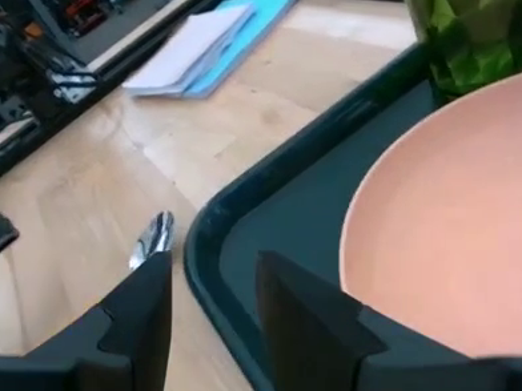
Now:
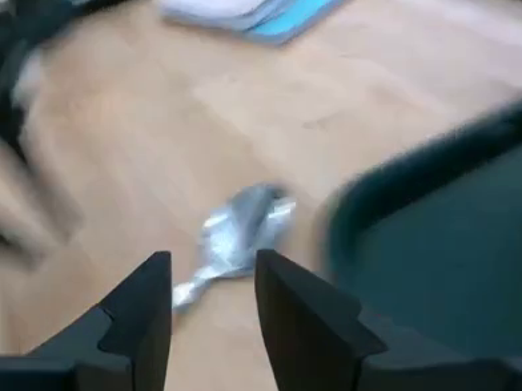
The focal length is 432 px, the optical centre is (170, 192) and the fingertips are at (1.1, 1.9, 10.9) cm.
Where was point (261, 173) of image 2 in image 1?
[177, 205]
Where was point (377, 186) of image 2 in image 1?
[225, 198]
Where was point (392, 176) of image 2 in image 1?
[238, 186]
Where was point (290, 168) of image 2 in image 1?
[196, 195]
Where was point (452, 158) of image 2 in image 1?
[295, 158]
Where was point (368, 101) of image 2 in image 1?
[260, 125]
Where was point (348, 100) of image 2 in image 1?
[247, 128]
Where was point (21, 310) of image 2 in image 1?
[30, 332]
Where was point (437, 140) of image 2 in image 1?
[279, 147]
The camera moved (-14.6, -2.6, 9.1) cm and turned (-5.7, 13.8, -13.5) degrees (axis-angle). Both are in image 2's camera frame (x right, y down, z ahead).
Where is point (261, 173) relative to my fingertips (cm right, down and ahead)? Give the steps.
In image 1: (177, 205)
Lens distortion: small
Corrected for the turn = (177, 205) rotated by (5.7, -13.8, 13.5) degrees = (74, 151)
Parallax in x = 74 - 261 = -187 px
Pixels from centre = 74 - 170 = -96 px
Depth = (focal length * move right - pixels from centre * move ahead) / parallax = (432 * (-14.6) - (-96) * 9.1) / (-187) = (-6307.2 - (-873.6)) / (-187) = -5433.6 / (-187) = 29.1 cm
Right of the camera = (x - centre x) * depth / focal length = (261 - 170) * 29.1 / 432 = 6.1 cm
Down from the camera = (y - centre y) * depth / focal length = (173 - 192) * 29.1 / 432 = -1.3 cm
From the fingertips = (right, down, depth) - fingertips = (6.1, -1.3, 29.1) - (1.1, 1.9, 10.9) = (5.0, -3.2, 18.2) cm
Between the fingers? no
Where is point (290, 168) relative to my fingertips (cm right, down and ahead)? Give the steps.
In image 1: (196, 195)
Lens distortion: small
Corrected for the turn = (196, 195) rotated by (5.7, -13.8, 13.5) degrees = (96, 146)
Parallax in x = 96 - 290 = -194 px
Pixels from centre = 96 - 170 = -74 px
Depth = (focal length * move right - pixels from centre * move ahead) / parallax = (432 * (-14.6) - (-74) * 9.1) / (-194) = (-6307.2 - (-673.4)) / (-194) = -5633.8 / (-194) = 29.0 cm
Right of the camera = (x - centre x) * depth / focal length = (290 - 170) * 29.0 / 432 = 8.1 cm
Down from the camera = (y - centre y) * depth / focal length = (168 - 192) * 29.0 / 432 = -1.6 cm
From the fingertips = (right, down, depth) - fingertips = (8.1, -1.6, 29.0) - (1.1, 1.9, 10.9) = (7.0, -3.5, 18.1) cm
Between the fingers? no
